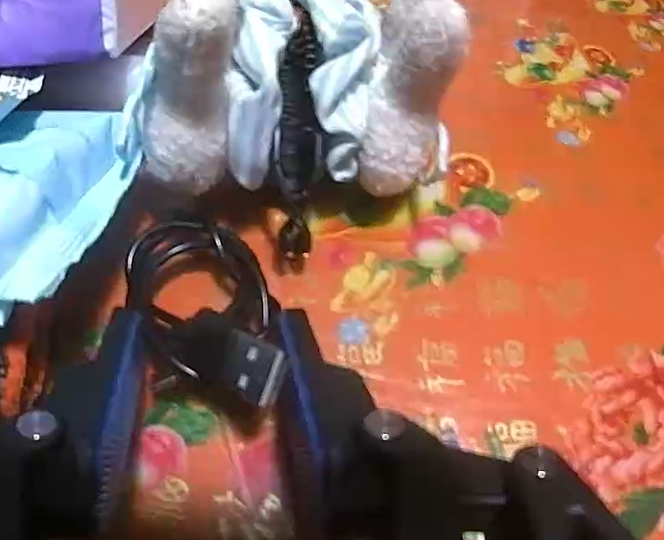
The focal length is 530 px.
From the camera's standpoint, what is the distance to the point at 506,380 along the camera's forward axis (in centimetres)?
13.9

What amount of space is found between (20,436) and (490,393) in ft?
0.37

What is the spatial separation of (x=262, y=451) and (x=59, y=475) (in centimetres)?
6.6

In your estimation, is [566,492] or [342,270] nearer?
[566,492]

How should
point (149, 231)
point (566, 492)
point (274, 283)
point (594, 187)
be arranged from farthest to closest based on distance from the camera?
point (594, 187) → point (274, 283) → point (149, 231) → point (566, 492)

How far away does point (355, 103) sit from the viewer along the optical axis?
140 mm

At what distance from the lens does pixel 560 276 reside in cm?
15.8

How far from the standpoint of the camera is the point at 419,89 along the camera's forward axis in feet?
0.43

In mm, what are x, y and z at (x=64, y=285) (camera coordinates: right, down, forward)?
(-80, 7, 146)

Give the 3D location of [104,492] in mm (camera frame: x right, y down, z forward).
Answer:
(-30, 33, 66)

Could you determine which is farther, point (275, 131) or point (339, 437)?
point (275, 131)

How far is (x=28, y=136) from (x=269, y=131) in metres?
0.07

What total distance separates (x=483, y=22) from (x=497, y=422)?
19.0 centimetres

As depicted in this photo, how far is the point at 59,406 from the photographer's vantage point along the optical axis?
79 millimetres

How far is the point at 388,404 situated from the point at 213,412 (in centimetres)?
4.4

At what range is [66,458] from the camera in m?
0.07

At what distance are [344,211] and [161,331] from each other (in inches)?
2.91

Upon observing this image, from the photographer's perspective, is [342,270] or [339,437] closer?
[339,437]

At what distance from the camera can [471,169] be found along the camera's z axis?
0.591ft

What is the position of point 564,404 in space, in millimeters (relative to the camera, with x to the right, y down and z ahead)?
(66, 39, 135)

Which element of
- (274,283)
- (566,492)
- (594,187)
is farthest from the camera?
(594,187)

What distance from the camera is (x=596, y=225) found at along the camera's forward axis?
169 millimetres

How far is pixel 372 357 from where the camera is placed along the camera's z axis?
5.60 inches
